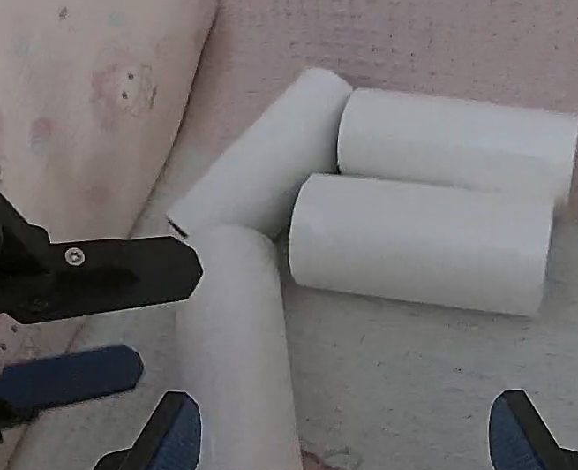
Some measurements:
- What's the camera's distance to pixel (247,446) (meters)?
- 0.159m.
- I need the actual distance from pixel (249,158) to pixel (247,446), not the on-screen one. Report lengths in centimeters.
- 11.6cm.
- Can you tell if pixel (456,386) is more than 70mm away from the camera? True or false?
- True.
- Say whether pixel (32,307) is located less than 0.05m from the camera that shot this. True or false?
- False.
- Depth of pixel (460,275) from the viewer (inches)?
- 7.1in.
